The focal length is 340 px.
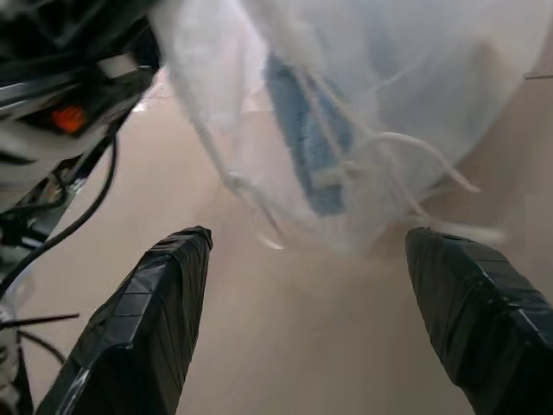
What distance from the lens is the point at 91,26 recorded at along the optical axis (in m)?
0.104

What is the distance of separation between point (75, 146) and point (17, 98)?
3.7 cm

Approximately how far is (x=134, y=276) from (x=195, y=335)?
0.025 meters

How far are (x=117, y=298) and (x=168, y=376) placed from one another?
18mm

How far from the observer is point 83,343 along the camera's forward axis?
0.057m

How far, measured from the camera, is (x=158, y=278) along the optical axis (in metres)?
0.066

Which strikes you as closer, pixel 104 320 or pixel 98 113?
pixel 104 320

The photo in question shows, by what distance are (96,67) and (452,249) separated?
12.1 cm

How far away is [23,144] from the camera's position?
0.386ft

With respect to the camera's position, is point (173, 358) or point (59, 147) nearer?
point (173, 358)

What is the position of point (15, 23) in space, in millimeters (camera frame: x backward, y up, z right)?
(-100, 54, -76)

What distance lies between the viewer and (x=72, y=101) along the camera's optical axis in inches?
4.55

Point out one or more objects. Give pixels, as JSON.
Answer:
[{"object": "dangling cords", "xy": [408, 138]}]

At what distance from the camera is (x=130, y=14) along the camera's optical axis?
0.104 m

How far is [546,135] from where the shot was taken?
151 millimetres

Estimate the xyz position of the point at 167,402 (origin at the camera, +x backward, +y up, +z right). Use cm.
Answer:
(-6.4, -3.7, -2.0)

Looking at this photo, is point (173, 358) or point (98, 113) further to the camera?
point (98, 113)

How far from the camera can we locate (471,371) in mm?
67
